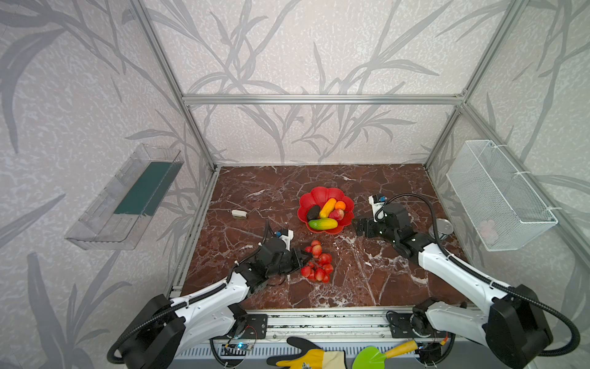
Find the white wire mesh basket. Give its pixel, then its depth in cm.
(499, 214), 79.2 cm
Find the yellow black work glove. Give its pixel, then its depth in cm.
(310, 356), 68.2 cm
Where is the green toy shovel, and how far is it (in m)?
(368, 357), 0.700 m
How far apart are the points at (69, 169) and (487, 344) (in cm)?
99.4
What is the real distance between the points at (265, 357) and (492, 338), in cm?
60.6
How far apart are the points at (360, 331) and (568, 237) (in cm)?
62.9
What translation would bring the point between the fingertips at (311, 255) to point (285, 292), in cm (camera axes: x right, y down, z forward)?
-9.3, 14.0, 1.1
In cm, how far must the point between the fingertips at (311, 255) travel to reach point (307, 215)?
20.8
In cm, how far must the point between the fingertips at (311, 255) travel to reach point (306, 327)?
23.5
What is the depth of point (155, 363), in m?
0.407
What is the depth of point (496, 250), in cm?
72.5
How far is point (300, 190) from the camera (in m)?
1.129
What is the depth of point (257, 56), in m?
0.854
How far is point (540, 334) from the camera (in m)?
0.420
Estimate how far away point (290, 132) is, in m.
1.126
